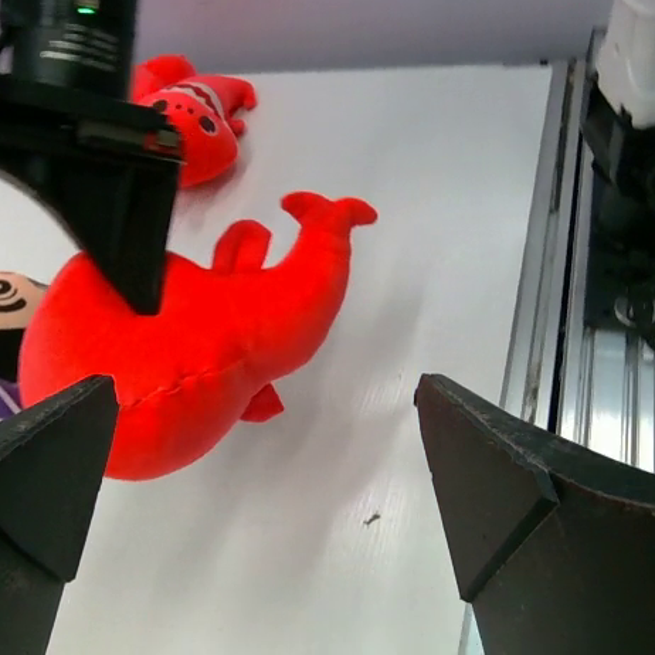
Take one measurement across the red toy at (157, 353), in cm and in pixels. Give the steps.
Real size ≈ 17.5 cm
Opposite edges: (20, 393), (340, 302)
Size in pixels = sqrt((340 - 20)^2 + (393 - 302)^2) = 333 px
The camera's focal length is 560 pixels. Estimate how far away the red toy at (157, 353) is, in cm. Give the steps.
Depth = focal length * real size / size in pixels = 560 * 17.5 / 333 = 29.4 cm
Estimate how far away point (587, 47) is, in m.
0.636
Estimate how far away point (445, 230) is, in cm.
51.4
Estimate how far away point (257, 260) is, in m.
0.319
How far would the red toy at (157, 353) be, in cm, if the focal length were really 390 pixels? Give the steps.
Depth = focal length * real size / size in pixels = 390 * 17.5 / 333 = 20.5 cm
